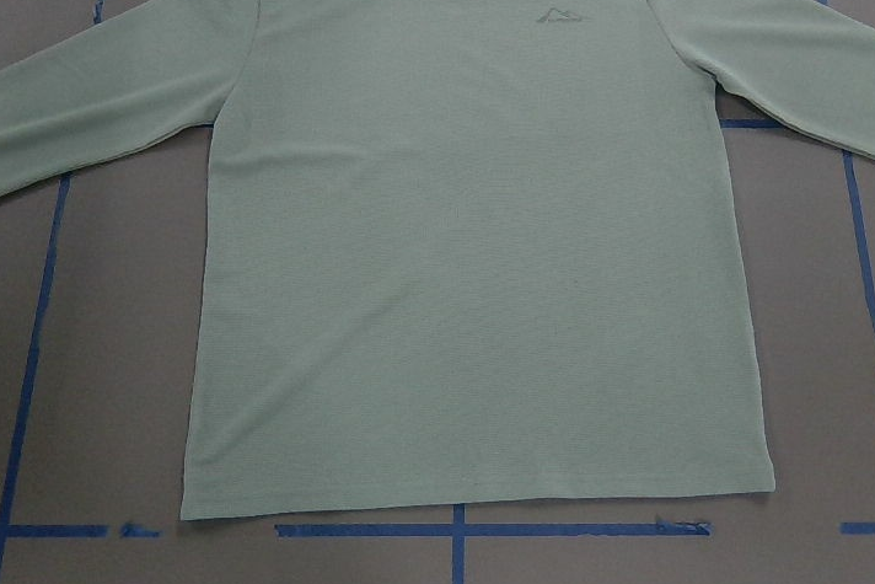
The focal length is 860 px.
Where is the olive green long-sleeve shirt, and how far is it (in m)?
(468, 236), 0.850 m
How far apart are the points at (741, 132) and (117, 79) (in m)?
0.659
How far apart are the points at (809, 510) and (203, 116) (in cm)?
69.5
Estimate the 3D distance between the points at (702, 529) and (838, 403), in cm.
17.5
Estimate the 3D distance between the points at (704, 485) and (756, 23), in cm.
49.3
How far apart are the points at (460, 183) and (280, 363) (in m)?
0.247
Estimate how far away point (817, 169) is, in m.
0.889
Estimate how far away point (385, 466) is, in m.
0.774
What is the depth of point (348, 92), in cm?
90.7
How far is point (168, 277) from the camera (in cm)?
83.4
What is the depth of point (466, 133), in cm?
89.5
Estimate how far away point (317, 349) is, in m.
0.804
